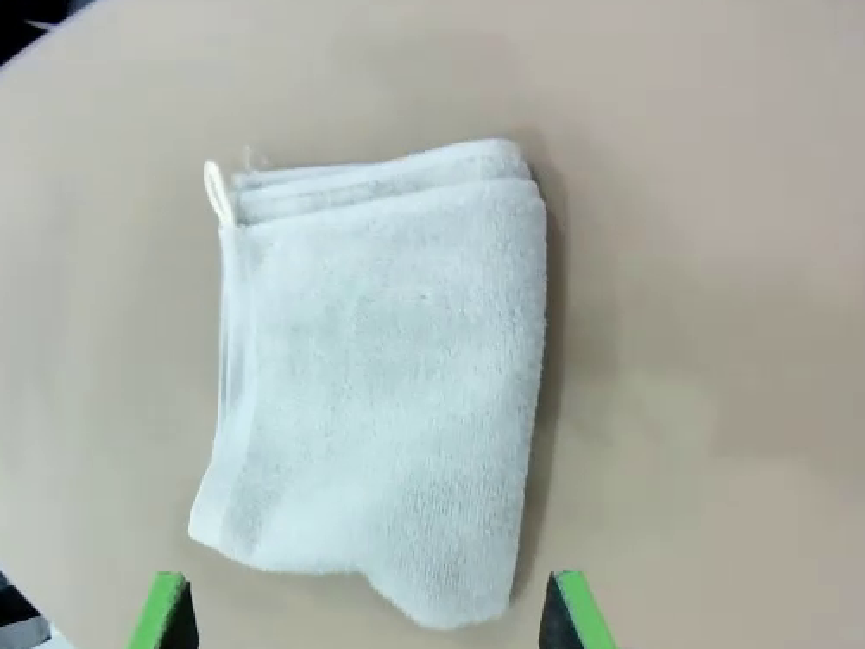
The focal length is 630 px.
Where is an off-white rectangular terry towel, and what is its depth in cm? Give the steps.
Location: (382, 323)
Endpoints: (356, 571), (387, 163)
Apparent size = sqrt((387 - 356)**2 + (571 - 163)**2) = 409 px
Physical size ~ 17.6 cm
Depth = focal length * physical size / apparent size = 630 * 17.6 / 409 = 27.1 cm
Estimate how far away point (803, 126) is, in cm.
16.3
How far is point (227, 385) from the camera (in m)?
0.320
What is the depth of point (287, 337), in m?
0.284
